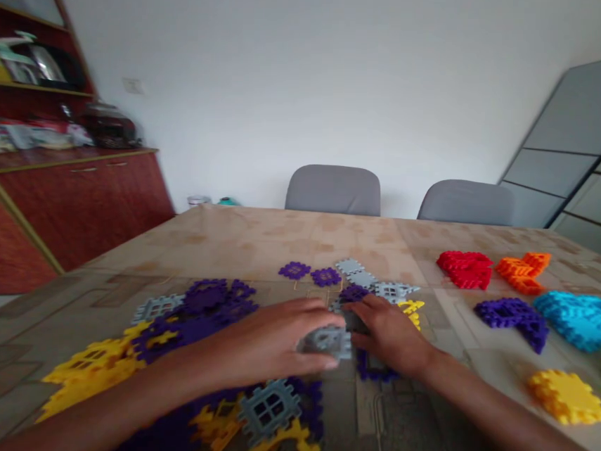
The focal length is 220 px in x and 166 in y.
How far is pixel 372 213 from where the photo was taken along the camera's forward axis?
0.963 metres

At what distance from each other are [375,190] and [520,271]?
64.4 centimetres

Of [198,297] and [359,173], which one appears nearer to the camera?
[198,297]

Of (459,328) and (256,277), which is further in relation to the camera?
(256,277)

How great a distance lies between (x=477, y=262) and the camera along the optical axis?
16.99 inches

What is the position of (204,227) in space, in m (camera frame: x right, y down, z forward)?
(-0.240, 0.003, 0.681)

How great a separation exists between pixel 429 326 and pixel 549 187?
167.2cm

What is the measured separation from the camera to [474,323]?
33.0 cm

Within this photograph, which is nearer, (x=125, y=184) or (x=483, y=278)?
(x=483, y=278)

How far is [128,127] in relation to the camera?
1.510 m

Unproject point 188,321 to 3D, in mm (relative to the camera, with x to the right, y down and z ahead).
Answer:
(-142, 170, 366)

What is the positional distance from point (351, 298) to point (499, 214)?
92.0 centimetres

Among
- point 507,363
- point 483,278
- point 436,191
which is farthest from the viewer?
point 436,191

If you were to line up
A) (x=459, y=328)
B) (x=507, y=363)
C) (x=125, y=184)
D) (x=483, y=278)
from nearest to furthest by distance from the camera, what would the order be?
(x=507, y=363) → (x=459, y=328) → (x=483, y=278) → (x=125, y=184)

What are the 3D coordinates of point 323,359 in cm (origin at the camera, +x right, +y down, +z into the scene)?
(2.5, 17.7, 23.7)

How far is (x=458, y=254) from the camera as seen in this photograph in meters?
0.449

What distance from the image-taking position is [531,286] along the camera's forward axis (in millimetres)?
373

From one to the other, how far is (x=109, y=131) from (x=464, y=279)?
6.279ft

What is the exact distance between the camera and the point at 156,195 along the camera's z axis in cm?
179.3

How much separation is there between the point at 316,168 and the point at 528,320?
87.8cm

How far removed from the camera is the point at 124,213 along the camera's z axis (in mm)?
1637

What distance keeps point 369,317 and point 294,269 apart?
8.62 inches

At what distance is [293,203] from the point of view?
3.310 feet
